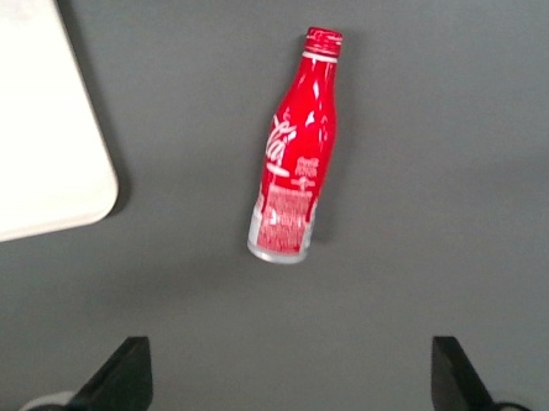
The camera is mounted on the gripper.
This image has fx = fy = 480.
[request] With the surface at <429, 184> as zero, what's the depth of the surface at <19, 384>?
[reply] 100mm
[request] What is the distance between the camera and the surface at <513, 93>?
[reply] 380mm
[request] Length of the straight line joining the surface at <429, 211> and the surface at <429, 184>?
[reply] 26mm
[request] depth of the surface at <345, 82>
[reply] 386mm
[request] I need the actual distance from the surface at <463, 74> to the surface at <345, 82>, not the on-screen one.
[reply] 98mm
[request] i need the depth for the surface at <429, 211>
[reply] 421mm
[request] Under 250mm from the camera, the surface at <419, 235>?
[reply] nope
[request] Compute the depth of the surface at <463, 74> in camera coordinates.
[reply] 378mm
